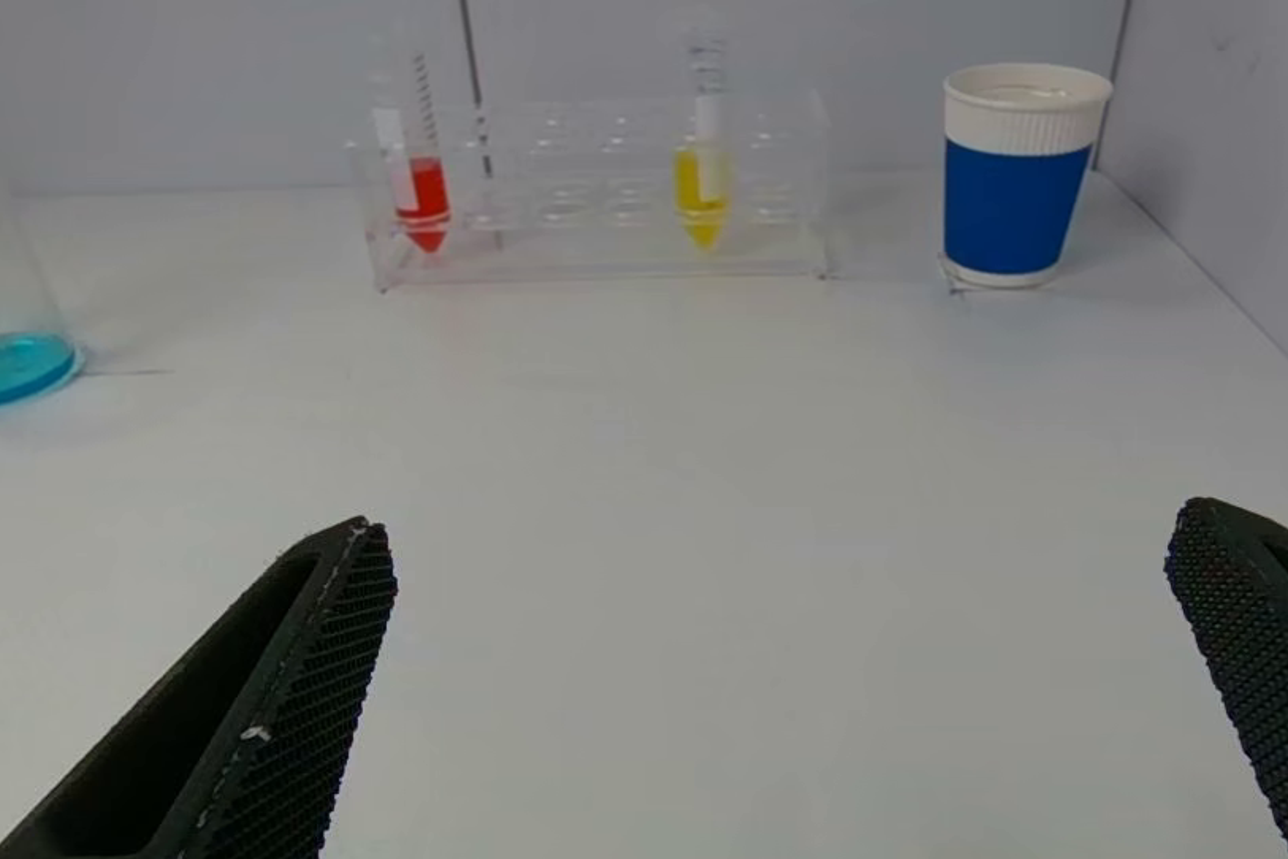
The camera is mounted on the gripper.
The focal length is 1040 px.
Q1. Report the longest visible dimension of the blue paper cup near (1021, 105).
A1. 11.0 cm.

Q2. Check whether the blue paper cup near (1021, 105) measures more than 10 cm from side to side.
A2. No.

